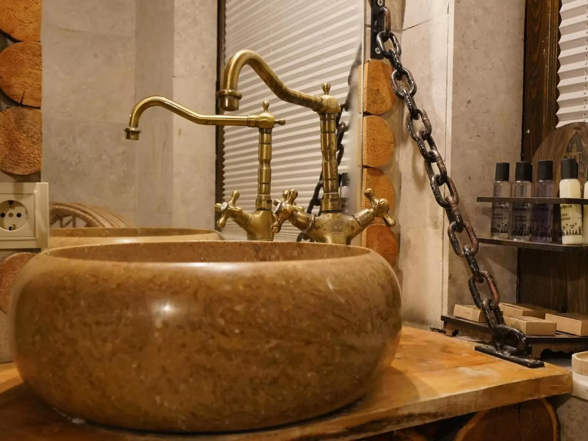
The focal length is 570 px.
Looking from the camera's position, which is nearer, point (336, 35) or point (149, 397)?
point (149, 397)

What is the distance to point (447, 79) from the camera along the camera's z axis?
113 centimetres

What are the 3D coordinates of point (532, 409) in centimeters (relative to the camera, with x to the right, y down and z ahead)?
(35, 27, 82)

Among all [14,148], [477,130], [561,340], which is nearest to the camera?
[14,148]

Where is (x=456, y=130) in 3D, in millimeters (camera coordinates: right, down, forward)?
(323, -178, 1124)

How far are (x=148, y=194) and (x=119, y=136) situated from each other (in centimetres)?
13

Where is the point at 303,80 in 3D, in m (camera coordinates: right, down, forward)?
(0.02, -0.33, 1.34)

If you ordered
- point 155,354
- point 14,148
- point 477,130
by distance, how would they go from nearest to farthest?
point 155,354
point 14,148
point 477,130

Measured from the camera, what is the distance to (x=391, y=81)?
3.84ft

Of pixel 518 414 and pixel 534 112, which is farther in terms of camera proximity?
pixel 534 112

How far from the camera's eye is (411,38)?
121 centimetres

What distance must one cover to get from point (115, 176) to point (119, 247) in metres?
0.42

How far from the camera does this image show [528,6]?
120 centimetres

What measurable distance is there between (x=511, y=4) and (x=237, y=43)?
607 millimetres

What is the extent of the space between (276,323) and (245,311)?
3 centimetres

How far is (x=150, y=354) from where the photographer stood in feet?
1.61

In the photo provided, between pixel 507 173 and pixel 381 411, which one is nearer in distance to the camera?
pixel 381 411

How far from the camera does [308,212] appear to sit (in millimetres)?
1220

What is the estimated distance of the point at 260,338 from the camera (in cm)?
50

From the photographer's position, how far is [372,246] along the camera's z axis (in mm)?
1202

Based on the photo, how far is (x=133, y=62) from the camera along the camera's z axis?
1188 millimetres

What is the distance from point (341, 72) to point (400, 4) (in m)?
0.20

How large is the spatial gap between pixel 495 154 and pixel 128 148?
76cm
